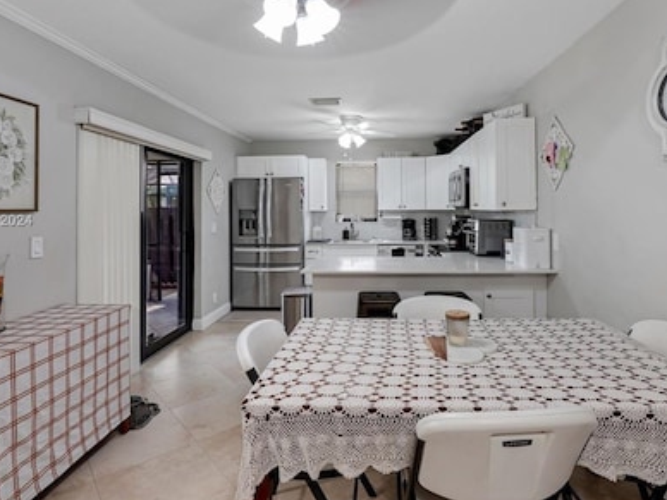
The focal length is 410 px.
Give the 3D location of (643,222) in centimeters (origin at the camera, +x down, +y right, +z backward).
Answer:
(-14, 156, -195)

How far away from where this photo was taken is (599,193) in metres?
2.35

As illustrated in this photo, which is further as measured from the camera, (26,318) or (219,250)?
(219,250)

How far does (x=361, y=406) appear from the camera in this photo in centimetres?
125

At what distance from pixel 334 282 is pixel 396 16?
78.8 inches

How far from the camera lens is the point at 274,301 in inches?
227

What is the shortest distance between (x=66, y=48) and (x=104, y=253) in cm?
140

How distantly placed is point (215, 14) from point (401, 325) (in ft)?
6.16

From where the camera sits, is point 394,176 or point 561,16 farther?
point 394,176

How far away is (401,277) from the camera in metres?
3.29

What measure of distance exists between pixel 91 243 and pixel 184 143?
1493 millimetres

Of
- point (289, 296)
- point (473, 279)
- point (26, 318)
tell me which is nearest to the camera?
point (26, 318)

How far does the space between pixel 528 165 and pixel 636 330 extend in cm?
188

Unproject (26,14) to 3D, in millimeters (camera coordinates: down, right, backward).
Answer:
(-1281, -1642, -2279)

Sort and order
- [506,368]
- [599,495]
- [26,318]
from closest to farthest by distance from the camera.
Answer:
1. [506,368]
2. [599,495]
3. [26,318]

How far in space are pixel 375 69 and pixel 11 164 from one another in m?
2.34

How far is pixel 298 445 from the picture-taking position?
50.0 inches

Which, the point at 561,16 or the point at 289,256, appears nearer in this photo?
the point at 561,16

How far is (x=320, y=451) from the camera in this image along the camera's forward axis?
1.26m

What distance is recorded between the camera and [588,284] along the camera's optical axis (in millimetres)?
2542

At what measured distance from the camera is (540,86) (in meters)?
3.12

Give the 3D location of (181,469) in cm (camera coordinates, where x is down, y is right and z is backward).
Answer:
(116, -79, -236)

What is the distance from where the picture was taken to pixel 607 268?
231 cm
